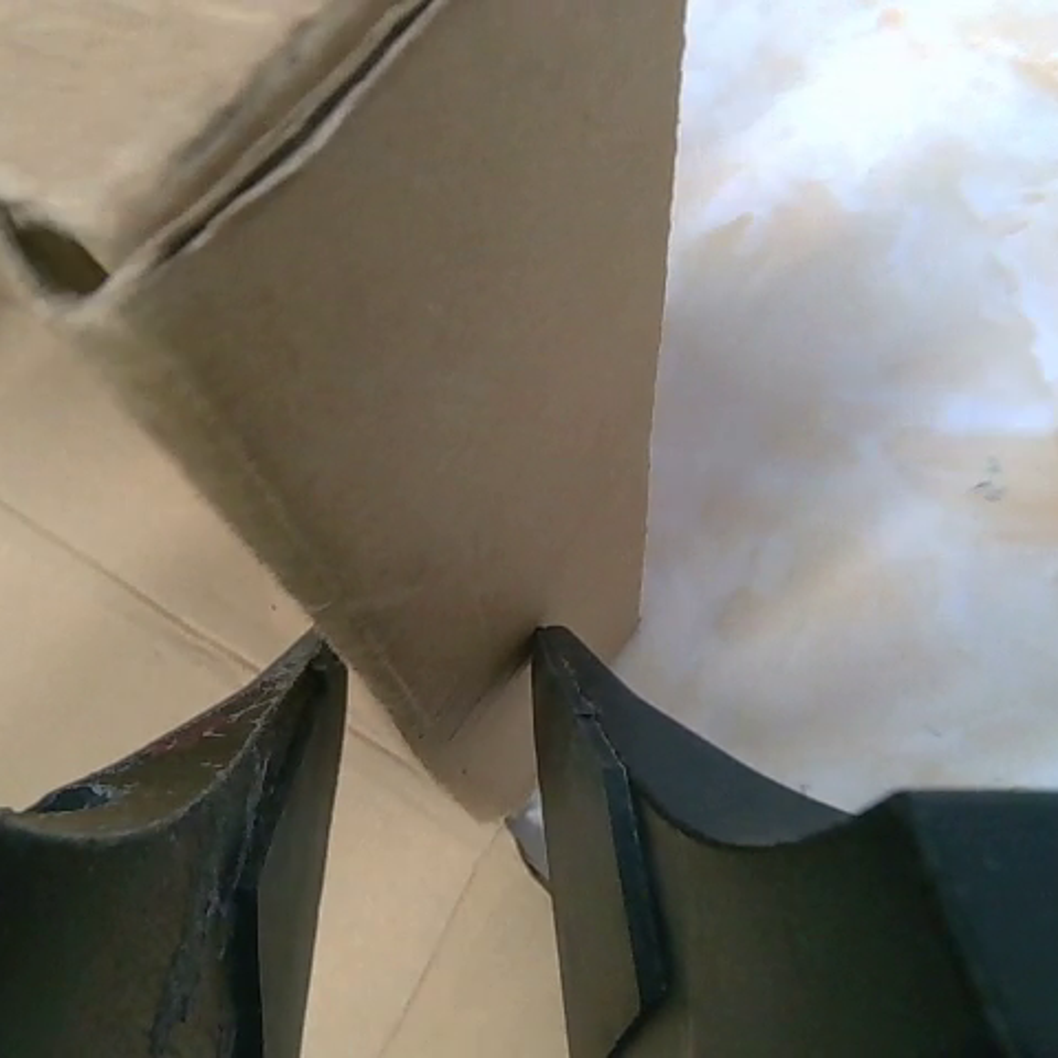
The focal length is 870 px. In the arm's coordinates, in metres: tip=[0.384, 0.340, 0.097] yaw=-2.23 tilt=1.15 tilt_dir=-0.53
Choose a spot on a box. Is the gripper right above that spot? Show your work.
Box: at (349, 236)
Spot straight below the gripper: (523, 690)
Gap right in the picture ≈ 0.022 m, ignoring height (the point only appears left of the landing spot because of the viewpoint)
Gap up in the picture ≈ 0.019 m
Picture right, in the arm's axes = (cos(yaw), sin(yaw)) = (cos(-2.23), sin(-2.23)) = (-0.612, -0.790)
Picture up, in the arm's axes = (-sin(yaw), cos(yaw)) = (0.790, -0.612)
Move = gap right * picture right + gap up * picture up = 0.022 * (-0.612, -0.790) + 0.019 * (0.790, -0.612) = (0.002, -0.029) m
New position = tip + move = (0.384, 0.340) + (0.002, -0.029) = (0.386, 0.311) m
Length of the move = sqrt(0.002^2 + (-0.029)^2) = 0.029 m
Lined up (within 0.02 m)? 0.029 >= 0.02, so no
